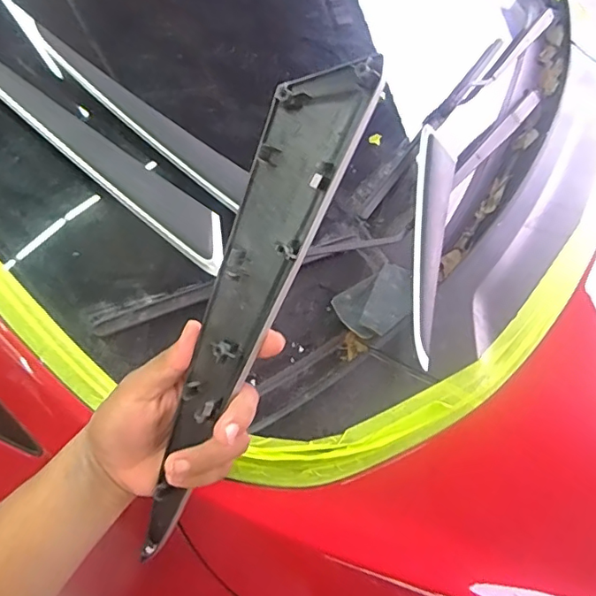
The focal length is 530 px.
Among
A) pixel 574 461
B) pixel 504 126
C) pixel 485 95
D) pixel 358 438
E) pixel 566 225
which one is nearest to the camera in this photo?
pixel 358 438

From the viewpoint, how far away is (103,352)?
1.781 feet

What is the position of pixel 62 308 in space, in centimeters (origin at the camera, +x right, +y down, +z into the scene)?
(-23.6, 1.0, 53.4)

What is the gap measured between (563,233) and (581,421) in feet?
4.01

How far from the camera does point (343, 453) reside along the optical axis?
0.55 m

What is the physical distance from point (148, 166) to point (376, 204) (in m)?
0.31

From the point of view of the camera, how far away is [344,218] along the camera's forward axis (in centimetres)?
70.8

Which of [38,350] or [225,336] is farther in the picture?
[38,350]

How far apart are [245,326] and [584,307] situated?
1.86 metres

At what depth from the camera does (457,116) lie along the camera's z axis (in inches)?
39.17

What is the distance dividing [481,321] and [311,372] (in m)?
0.23

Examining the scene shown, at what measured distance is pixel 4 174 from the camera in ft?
1.78

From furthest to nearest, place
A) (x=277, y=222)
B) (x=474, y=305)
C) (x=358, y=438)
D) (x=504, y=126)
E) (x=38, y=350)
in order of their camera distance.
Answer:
(x=504, y=126)
(x=474, y=305)
(x=358, y=438)
(x=38, y=350)
(x=277, y=222)

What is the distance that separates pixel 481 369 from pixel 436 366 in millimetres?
57

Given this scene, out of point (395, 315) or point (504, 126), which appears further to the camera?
point (504, 126)

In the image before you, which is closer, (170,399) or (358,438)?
(170,399)

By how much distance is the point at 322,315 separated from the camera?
2.195 feet

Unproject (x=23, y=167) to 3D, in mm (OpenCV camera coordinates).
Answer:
(-285, -135, 552)

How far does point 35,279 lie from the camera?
52.7 cm

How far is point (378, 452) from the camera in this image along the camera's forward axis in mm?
567

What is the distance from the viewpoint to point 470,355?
64.0cm

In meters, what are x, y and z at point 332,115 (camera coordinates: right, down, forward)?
(0.021, -0.110, 0.321)

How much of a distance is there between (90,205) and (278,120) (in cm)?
31.9
